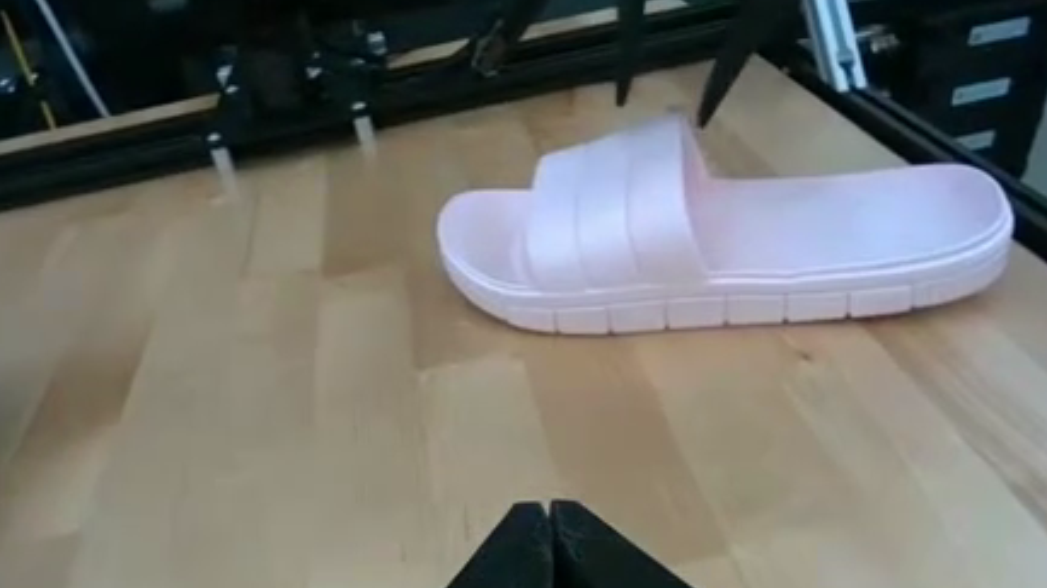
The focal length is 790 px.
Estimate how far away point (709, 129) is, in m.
0.495
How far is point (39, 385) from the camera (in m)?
0.400
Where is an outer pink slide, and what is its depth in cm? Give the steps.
Location: (644, 243)
Edge pixels: (438, 236), (1008, 201)
Apparent size = √((1008 - 438)² + (236 - 201)²) = 571 px
Physical size ≈ 24.9 cm
Distance from the camera = focal length × physical size / apparent size = 790 × 24.9 / 571 = 34.5 cm
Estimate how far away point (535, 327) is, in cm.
35.9
